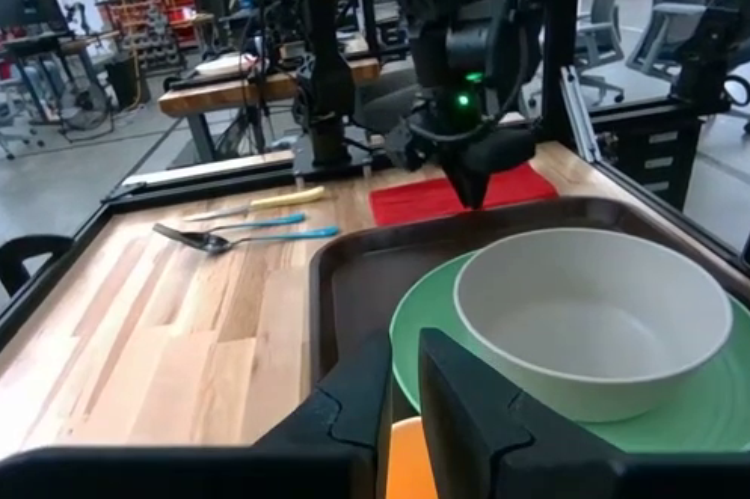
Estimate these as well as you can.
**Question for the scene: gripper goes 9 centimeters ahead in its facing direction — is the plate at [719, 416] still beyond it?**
yes

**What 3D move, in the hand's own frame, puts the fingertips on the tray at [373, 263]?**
left: 0.3 centimeters, down: 12.6 centimeters and forward: 42.3 centimeters

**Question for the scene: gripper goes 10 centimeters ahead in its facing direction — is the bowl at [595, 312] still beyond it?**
yes

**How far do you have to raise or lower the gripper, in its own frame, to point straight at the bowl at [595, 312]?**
down: 11.5 centimeters

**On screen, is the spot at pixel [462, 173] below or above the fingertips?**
above

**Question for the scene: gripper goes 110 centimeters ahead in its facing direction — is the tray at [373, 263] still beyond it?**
no

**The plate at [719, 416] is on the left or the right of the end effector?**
right

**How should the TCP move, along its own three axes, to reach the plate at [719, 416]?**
right: 21.0 centimeters, down: 13.4 centimeters and forward: 15.6 centimeters

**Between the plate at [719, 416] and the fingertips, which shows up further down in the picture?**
the plate at [719, 416]

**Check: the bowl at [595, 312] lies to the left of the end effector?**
no

